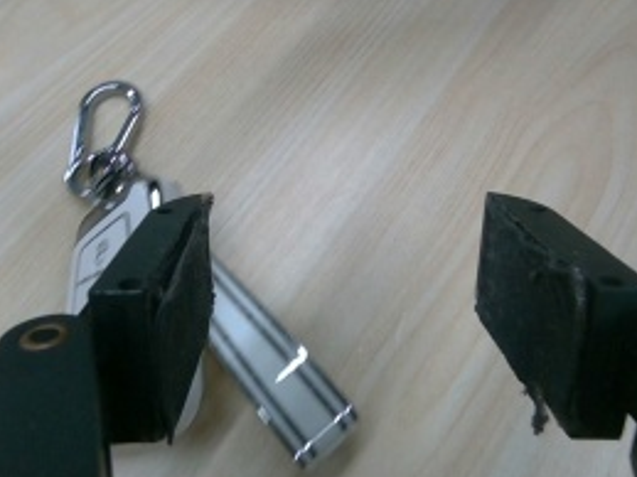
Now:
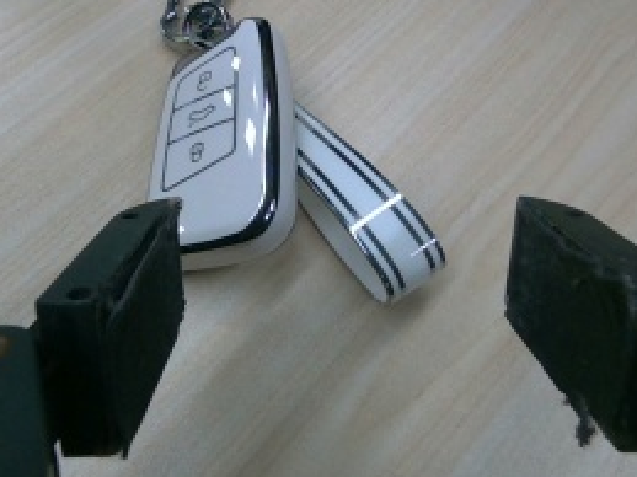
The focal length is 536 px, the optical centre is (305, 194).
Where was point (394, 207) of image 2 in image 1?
[301, 371]
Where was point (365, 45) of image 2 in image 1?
[276, 166]
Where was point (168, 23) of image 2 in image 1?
[73, 176]
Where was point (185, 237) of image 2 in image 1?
hidden
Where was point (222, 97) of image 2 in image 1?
hidden
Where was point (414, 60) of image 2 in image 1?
[327, 175]
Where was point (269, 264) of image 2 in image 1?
[192, 427]
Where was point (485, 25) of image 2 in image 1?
[397, 125]
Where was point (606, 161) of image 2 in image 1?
hidden
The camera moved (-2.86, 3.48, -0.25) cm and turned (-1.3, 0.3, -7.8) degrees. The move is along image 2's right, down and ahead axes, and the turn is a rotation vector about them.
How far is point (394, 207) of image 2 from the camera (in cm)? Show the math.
Match in image 1: (301, 371)
Lens distortion: small
Corrected for the turn = (301, 371) rotated by (1.3, -0.3, 7.8) degrees = (275, 355)
Shift in y = 355 - 207 = 148 px
Pixels from centre = 355 - 194 = 161 px
Depth = (focal length × move down - pixels from centre × move ahead) / shift = (536 × 3.48 - 161 × (-0.25)) / 148 = (1865.28 - (-40.25)) / 148 = 1905.53 / 148 = 12.9 cm
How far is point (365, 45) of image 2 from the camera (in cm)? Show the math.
Match in image 1: (276, 166)
Lens distortion: small
Corrected for the turn = (276, 166) rotated by (1.3, -0.3, 7.8) degrees = (278, 150)
Shift in y = 150 - 45 = 105 px
Pixels from centre = 150 - 194 = -44 px
Depth = (focal length × move down - pixels from centre × move ahead) / shift = (536 × 3.48 - (-44) × (-0.25)) / 105 = (1865.28 - 11) / 105 = 1854.28 / 105 = 17.7 cm
